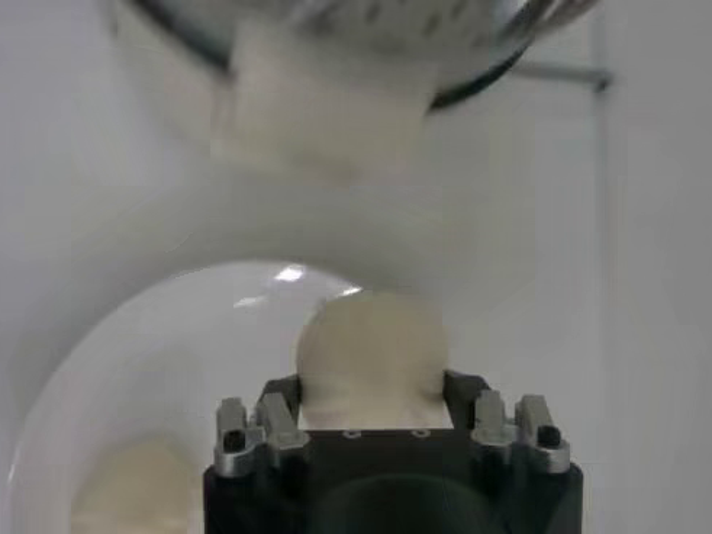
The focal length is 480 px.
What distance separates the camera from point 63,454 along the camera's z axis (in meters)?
0.31

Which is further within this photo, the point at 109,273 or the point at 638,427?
the point at 638,427

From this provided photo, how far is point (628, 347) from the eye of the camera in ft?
1.54

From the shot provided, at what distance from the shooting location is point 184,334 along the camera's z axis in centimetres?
34.1

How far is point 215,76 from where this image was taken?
23.0cm

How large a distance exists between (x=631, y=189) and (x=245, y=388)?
16.39 inches

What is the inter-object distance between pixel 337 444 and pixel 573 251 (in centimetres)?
37.6

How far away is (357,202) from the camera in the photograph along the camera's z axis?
398mm

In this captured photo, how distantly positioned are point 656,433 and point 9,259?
1.894ft

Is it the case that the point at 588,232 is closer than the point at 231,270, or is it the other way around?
the point at 231,270

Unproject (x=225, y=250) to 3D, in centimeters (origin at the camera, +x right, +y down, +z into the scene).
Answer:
(-9.8, -1.2, 36.2)

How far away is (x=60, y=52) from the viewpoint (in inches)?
13.33

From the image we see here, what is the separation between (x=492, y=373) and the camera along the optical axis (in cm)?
42.3

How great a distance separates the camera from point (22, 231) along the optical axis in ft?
1.06

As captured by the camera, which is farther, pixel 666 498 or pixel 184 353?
pixel 666 498

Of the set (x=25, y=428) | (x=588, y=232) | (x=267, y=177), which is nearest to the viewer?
(x=25, y=428)

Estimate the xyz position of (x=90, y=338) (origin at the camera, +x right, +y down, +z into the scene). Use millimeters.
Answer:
(-176, 47, 315)

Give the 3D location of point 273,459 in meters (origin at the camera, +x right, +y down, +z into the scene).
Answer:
(-0.026, 0.061, 0.151)

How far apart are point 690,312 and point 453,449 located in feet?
1.51

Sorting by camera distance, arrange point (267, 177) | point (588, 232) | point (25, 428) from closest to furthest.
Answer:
point (25, 428) → point (267, 177) → point (588, 232)

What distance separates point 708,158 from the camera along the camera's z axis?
0.52m

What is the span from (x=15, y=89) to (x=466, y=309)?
14.89 inches

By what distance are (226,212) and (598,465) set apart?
1.342 feet
